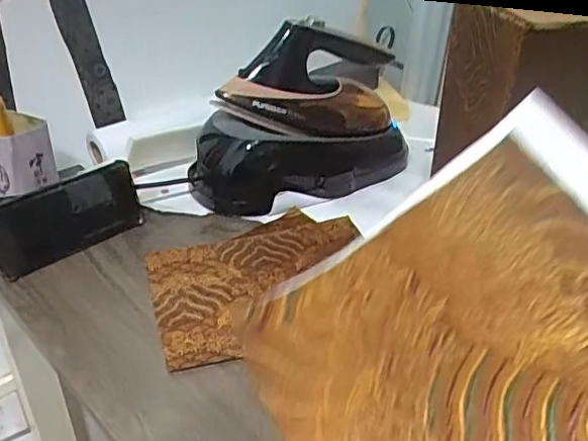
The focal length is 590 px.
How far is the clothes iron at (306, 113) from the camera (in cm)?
71.4
